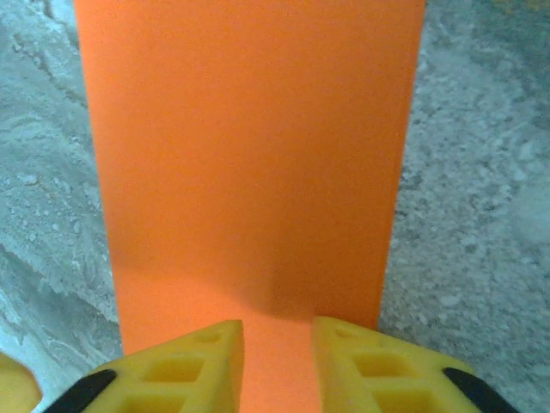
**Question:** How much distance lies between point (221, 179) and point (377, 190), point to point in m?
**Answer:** 0.044m

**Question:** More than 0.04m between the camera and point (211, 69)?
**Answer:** Yep

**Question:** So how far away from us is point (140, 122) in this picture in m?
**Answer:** 0.105m

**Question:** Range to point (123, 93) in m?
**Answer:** 0.105m

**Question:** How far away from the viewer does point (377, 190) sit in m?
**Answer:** 0.077m

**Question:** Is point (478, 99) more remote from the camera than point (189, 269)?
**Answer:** Nope

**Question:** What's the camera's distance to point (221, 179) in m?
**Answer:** 0.096m

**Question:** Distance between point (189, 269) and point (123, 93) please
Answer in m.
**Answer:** 0.061m

